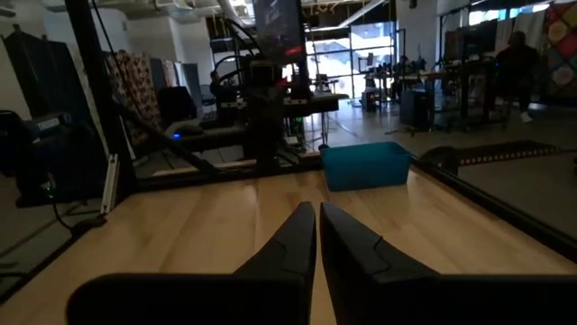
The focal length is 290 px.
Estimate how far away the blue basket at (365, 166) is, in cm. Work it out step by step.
Real size ≈ 17.7 cm
Opposite edges: (324, 171), (410, 161)
Apparent size = √((410 - 324)² + (171 - 161)²) = 87 px
Distance = focal length × real size / apparent size = 290 × 17.7 / 87 = 59.0 cm
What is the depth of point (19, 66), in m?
2.763
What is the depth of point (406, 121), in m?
4.456
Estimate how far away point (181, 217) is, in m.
0.587
